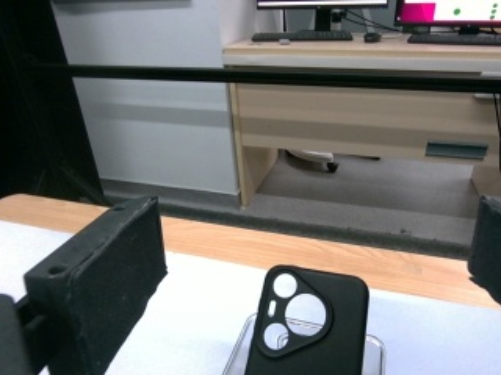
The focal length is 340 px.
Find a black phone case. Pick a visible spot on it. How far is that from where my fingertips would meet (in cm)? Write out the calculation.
Where the fingertips would meet: at (312, 207), depth ≈ 11.2 cm
Black phone case: at (326, 352), depth ≈ 22.6 cm
Forward = object depth − fingertip depth = 22.6 − 11.2 = 11.4 cm
Right of the fingertips ≈ 1.8 cm
Down from the fingertips ≈ 10.4 cm
Total distance = √(forward² + right² + down²) = √(11.4² + 1.8² + 10.4²) = 15.5 cm
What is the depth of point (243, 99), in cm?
143.0
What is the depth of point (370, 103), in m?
1.302
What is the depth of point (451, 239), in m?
1.455
